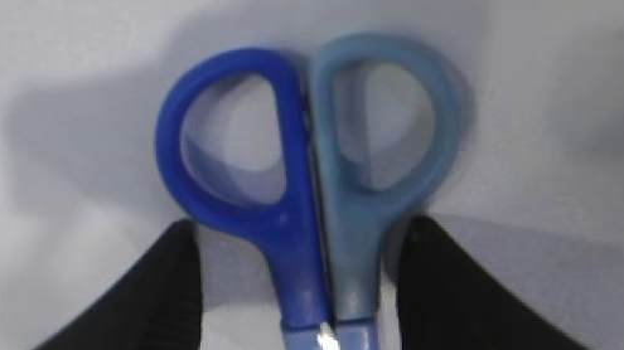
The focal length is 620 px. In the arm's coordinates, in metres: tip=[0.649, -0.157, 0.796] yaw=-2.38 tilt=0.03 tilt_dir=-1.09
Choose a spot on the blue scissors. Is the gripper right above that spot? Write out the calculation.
Blue scissors: pixel (329, 325)
Going straight down, the gripper lands at: (296, 236)
Offset right in the image ≈ 0.005 m
Offset up in the image ≈ -0.013 m
Image right, in the arm's axes = (cos(yaw), sin(yaw)) = (cos(-2.38), sin(-2.38)) = (-0.724, -0.690)
Image up, in the arm's axes = (-sin(yaw), cos(yaw)) = (0.690, -0.724)
Move = offset right · image right + offset up · image up = 0.005 · (-0.724, -0.690) + (-0.013) · (0.690, -0.724) = (-0.013, 0.006) m
Target = tip + move = (0.649, -0.157) + (-0.013, 0.006) = (0.636, -0.151) m
Distance to move = √((-0.013)² + 0.006²) = 0.014 m
Lined up (within 0.02 m)? 0.014 < 0.02, so yes
